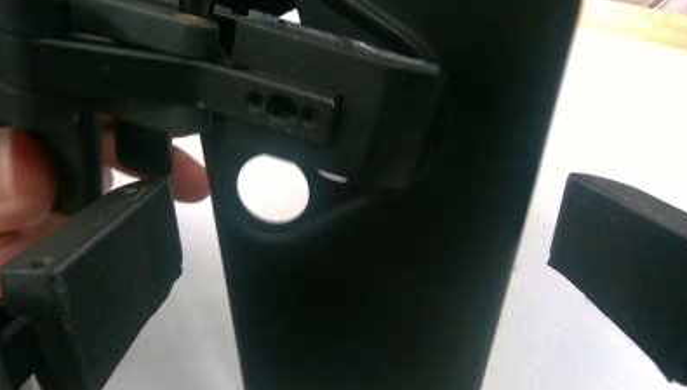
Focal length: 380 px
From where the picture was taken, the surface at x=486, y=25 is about eight centimetres away.
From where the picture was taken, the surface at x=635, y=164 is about twenty-four centimetres away.
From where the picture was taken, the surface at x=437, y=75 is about six centimetres away.
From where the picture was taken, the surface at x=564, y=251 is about ten centimetres away.
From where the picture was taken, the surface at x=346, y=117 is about six centimetres away.
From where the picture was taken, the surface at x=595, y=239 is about nine centimetres away.
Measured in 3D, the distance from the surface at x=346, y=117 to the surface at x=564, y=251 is seven centimetres.
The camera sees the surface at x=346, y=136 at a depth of six centimetres.
